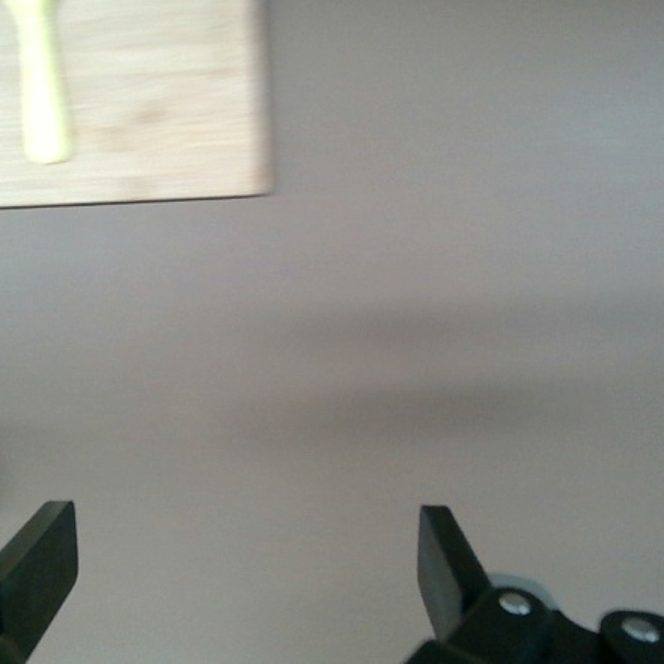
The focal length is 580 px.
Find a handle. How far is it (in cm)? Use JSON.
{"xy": [45, 122], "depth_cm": 45.0}
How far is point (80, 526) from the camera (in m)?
0.505
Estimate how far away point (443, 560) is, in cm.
12.2
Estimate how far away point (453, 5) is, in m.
0.453
